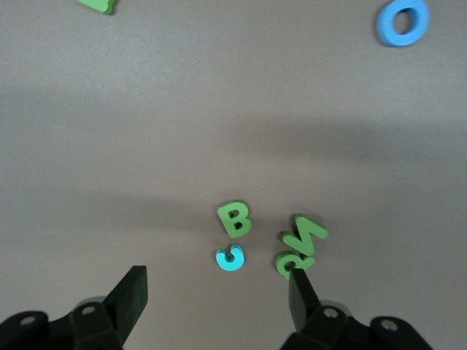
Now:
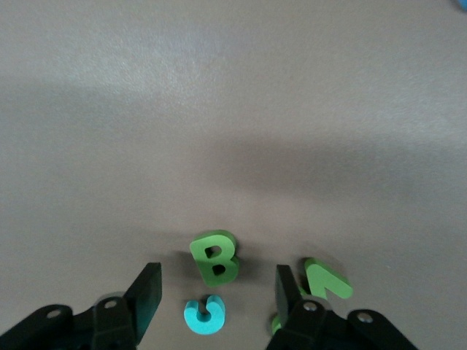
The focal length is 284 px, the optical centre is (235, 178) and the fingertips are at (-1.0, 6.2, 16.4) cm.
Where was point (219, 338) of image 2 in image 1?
[241, 273]
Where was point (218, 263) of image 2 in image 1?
[237, 221]
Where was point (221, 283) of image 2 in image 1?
[240, 234]
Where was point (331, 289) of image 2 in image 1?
[313, 233]
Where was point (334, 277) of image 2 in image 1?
[315, 225]
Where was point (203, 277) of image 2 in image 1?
[227, 231]
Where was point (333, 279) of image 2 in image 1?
[315, 226]
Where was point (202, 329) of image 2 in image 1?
[229, 267]
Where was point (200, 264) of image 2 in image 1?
[225, 222]
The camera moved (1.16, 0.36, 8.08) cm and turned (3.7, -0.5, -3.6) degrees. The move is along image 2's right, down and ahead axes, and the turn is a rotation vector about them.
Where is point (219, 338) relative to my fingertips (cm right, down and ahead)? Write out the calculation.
Same point in image 1: (241, 273)
Lens distortion: small
With the camera's turn undone = (241, 273) rotated by (-3.7, 0.5, 3.6) degrees = (237, 294)
Parallax in y = 294 - 338 = -44 px
Pixels from centre = 294 - 178 = 116 px
Depth = (focal length × move down - pixels from centre × move ahead) / parallax = (284 × 0.36 - 116 × 8.08) / (-44) = (102.24 - 937.28) / (-44) = -835.04 / (-44) = 19.0 cm
Right of the camera ≈ -1.1 cm
Down from the camera ≈ 10.9 cm
From the fingertips = (right, down, depth) - fingertips = (-1.1, 10.9, 19.0) - (-1.0, 6.2, 16.4) = (-0.1, 4.7, 2.6) cm
Between the fingers? no
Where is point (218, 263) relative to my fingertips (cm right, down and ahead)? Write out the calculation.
Same point in image 1: (237, 221)
Lens distortion: small
With the camera's turn undone = (237, 221) rotated by (-3.7, 0.5, 3.6) degrees = (236, 240)
Parallax in y = 240 - 263 = -23 px
Pixels from centre = 240 - 178 = 62 px
Depth = (focal length × move down - pixels from centre × move ahead) / parallax = (284 × 0.36 - 62 × 8.08) / (-23) = (102.24 - 500.96) / (-23) = -398.72 / (-23) = 17.3 cm
Right of the camera = (x - centre x) × depth / focal length = (218 - 235) × 17.3 / 284 = -1.0 cm
Down from the camera = (y - centre y) × depth / focal length = (263 - 178) × 17.3 / 284 = 5.2 cm
From the fingertips = (right, down, depth) - fingertips = (-1.0, 5.2, 17.3) - (-1.0, 6.2, 16.4) = (0.0, -1.0, 0.9) cm
Between the fingers? maybe
